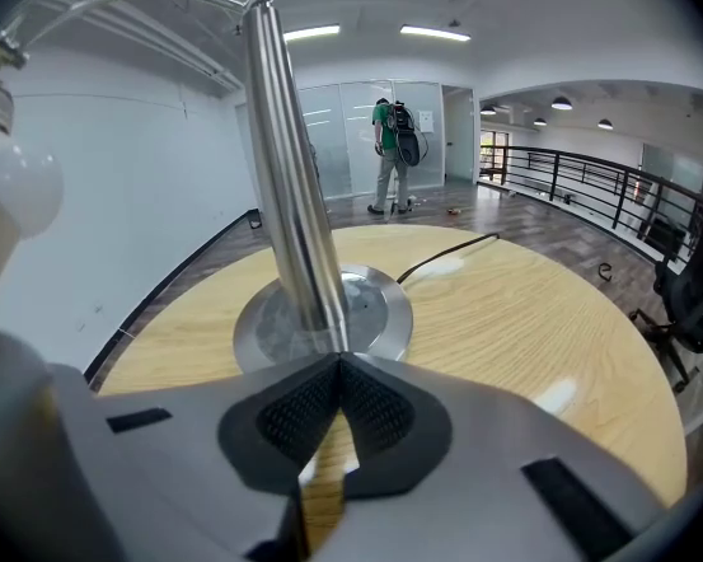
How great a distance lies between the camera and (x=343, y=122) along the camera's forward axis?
3.204m

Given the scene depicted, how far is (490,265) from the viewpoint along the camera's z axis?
23.3 cm

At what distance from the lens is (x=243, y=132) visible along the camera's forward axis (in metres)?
3.039

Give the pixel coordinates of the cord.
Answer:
(448, 251)

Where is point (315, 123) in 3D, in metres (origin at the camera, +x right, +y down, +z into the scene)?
(-0.697, -3.235, 3.154)

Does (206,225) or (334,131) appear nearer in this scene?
(206,225)

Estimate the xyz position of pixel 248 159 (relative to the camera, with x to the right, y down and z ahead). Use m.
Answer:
(-2.334, -2.739, 3.481)

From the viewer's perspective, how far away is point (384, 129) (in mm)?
1981

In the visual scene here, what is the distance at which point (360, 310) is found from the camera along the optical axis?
152 millimetres

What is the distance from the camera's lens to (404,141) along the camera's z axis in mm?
2055

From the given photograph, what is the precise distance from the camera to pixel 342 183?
3.952 m

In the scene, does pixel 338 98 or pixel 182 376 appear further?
pixel 338 98

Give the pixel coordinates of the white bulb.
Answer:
[18,187]

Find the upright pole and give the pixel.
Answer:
[291, 192]

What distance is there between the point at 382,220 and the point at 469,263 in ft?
7.945

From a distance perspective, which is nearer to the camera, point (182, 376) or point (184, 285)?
point (182, 376)

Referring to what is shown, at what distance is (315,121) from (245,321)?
448.7cm

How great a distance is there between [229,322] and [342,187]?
4.384m

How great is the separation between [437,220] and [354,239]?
2375 millimetres

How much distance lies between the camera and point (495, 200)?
112.44 inches
